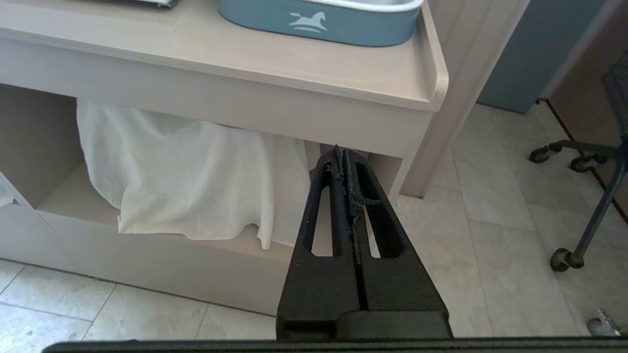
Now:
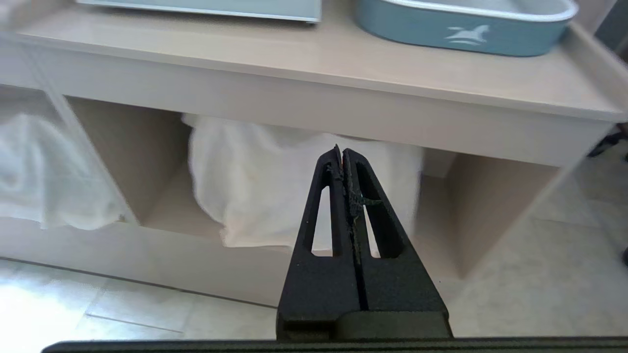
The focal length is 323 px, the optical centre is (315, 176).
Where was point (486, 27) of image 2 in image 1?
[322, 14]
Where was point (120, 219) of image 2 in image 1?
[14, 202]
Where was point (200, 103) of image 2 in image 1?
[41, 79]
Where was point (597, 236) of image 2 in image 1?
[530, 239]
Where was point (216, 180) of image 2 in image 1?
[109, 165]
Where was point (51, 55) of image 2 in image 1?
out of view
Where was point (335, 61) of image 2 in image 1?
[166, 41]
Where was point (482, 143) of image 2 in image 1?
[319, 131]
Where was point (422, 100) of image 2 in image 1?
[246, 83]
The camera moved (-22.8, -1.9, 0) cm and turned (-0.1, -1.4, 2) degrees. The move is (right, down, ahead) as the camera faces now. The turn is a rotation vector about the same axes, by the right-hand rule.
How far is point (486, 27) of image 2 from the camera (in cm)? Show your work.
Same point in image 1: (322, 14)
Lens distortion: small
Corrected for the turn = (322, 14) rotated by (0.1, 1.4, -2) degrees = (324, 13)
Shift in x = 324 - 486 = -162 px
Pixels from centre = 324 - 315 = 9 px
Depth = (focal length * move right - pixels from centre * move ahead) / shift = (323 * (-22.8) - 9 * 0) / (-162) = (-7364.4 - 0) / (-162) = -7364.4 / (-162) = 45.5 cm
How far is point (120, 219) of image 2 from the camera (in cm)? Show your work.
Same point in image 1: (14, 202)
Lens distortion: small
Corrected for the turn = (14, 202) rotated by (0.1, 1.4, -2) degrees = (30, 211)
Shift in x = 30 - 120 = -90 px
Pixels from centre = 30 - 315 = -285 px
Depth = (focal length * move right - pixels from centre * move ahead) / shift = (323 * (-22.8) - (-285) * 0) / (-90) = (-7364.4 - 0) / (-90) = -7364.4 / (-90) = 81.8 cm
